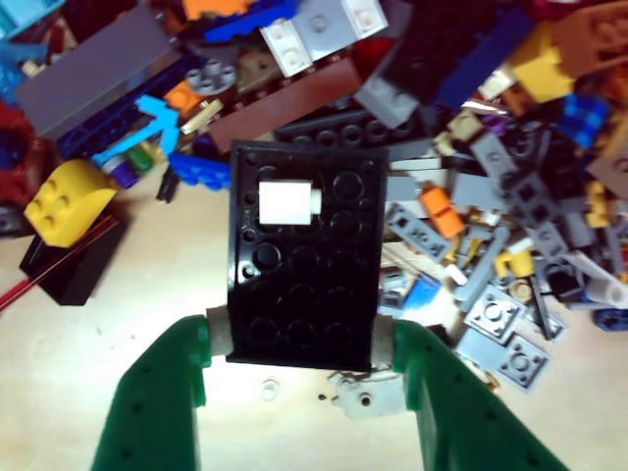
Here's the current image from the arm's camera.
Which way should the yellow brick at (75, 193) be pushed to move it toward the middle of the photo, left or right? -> right
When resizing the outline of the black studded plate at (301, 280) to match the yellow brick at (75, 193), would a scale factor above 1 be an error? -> yes
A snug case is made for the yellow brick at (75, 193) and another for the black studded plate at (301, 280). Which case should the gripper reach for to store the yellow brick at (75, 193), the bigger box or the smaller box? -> the smaller box
